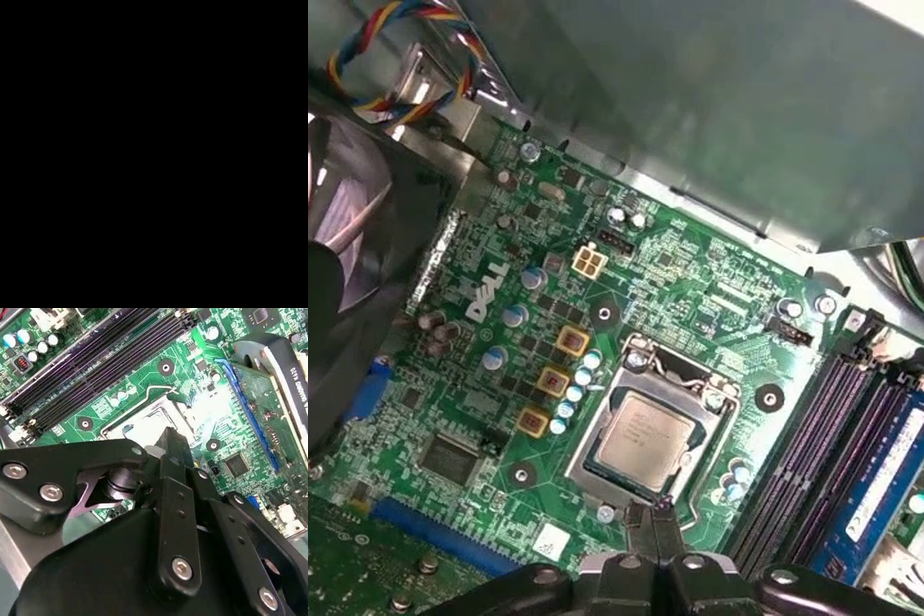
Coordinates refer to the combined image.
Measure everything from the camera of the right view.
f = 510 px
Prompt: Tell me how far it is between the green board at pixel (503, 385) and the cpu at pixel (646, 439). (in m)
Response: 0.062 m.

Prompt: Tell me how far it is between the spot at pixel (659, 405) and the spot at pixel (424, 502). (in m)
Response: 0.107 m.

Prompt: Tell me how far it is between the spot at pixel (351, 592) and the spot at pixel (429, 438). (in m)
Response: 0.062 m.

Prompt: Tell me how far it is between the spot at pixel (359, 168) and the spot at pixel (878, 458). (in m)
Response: 0.199 m.

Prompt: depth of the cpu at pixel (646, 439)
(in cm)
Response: 20.2 cm.

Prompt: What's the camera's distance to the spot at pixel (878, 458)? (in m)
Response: 0.191 m.

